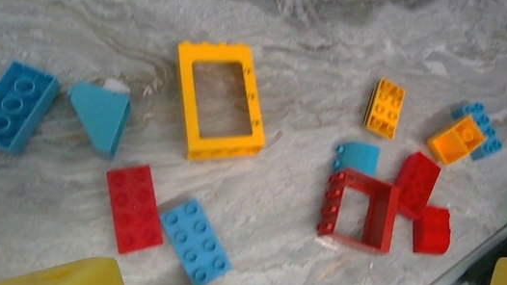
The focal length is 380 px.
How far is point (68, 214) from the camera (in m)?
0.284
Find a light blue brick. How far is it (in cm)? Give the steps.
Position in the image: (197, 241)
Edges: (176, 206), (213, 280)
Size in the image = sqrt((213 - 176)^2 + (280 - 206)^2) = 83 px
Real size: about 6.4 cm
Distance from the camera = focal length * real size / size in the image = 380 * 6.4 / 83 = 29.3 cm
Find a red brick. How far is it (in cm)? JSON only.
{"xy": [134, 207], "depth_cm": 28.5}
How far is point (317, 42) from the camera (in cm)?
41.5
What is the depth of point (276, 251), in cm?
33.2
